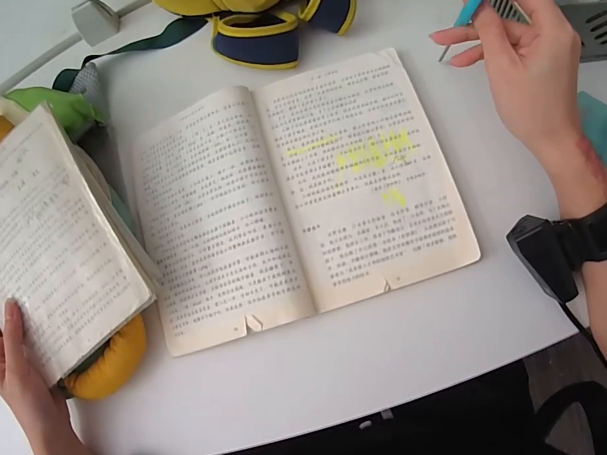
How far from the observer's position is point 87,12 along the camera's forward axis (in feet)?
1.220

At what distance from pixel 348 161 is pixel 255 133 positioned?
8.1cm

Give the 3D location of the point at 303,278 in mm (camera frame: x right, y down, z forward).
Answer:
(0, 39, 309)

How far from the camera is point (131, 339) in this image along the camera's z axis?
301 millimetres

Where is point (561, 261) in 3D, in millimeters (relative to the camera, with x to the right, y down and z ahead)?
(186, 20, 251)

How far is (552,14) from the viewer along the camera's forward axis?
7.52 inches

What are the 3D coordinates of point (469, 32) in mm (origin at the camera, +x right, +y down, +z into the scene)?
(115, -145, 252)

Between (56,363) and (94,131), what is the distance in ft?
0.705

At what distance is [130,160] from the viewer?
0.367 m

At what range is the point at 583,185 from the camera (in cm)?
22.5

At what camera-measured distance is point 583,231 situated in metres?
0.233

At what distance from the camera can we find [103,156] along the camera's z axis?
0.356 metres

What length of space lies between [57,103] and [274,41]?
22.5 centimetres

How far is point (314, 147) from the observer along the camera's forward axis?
33.5cm

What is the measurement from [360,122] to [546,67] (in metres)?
0.163

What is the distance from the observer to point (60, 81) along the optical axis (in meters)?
0.387
